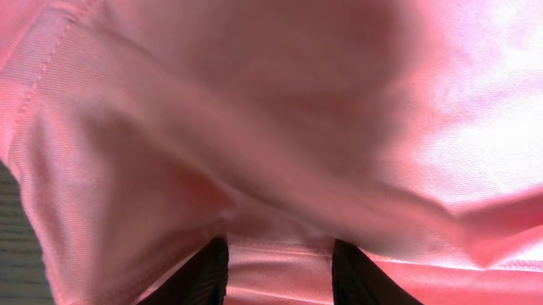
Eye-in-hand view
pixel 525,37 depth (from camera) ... 8.8 centimetres
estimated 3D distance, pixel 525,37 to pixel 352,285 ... 9.6 centimetres
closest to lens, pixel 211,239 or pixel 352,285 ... pixel 352,285
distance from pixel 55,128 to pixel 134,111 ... 2.5 centimetres
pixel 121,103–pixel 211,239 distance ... 5.2 centimetres
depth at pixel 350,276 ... 7.1 centimetres
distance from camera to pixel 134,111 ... 8.5 centimetres
